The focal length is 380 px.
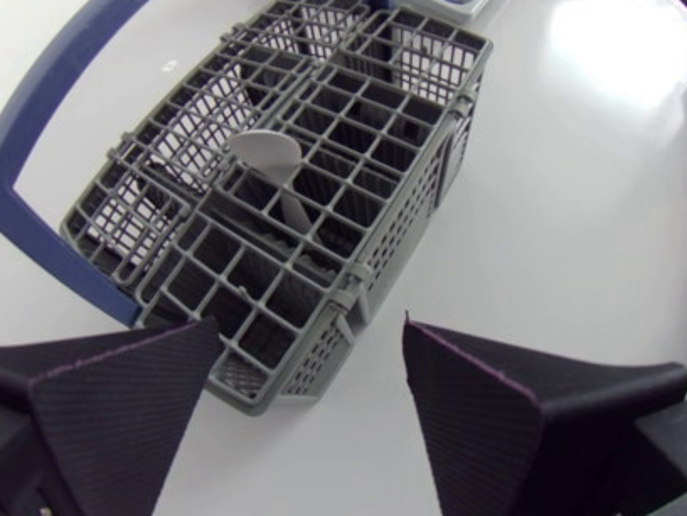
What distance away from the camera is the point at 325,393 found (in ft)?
0.774

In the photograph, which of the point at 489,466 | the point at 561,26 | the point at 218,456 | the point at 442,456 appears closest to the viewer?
the point at 489,466

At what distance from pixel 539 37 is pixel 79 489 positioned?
1.594 feet

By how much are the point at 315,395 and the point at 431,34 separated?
220 mm

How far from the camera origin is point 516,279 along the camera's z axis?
9.79 inches

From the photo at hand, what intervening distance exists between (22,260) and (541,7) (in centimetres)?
68.5

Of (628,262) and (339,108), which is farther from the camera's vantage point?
(628,262)

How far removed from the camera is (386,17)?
0.638 feet

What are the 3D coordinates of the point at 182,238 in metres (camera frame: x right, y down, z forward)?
(-0.067, -0.007, 0.149)

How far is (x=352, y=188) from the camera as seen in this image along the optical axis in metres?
0.150

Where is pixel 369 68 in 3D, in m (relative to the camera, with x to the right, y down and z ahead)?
(0.014, -0.098, 0.181)

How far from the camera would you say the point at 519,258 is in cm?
25.4

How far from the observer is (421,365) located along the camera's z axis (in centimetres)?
9.6

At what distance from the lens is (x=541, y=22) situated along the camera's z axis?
34.8cm

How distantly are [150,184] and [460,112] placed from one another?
5.98 inches

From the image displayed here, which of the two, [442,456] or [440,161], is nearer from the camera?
[442,456]

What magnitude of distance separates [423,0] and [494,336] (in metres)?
0.332

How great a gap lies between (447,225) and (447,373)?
0.204 meters

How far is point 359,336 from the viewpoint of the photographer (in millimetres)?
247

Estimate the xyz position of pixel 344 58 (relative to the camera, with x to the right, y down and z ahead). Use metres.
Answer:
(0.001, -0.106, 0.184)

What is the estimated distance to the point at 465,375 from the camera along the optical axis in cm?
6.8

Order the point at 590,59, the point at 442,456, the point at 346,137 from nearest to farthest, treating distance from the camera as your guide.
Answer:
the point at 442,456, the point at 346,137, the point at 590,59
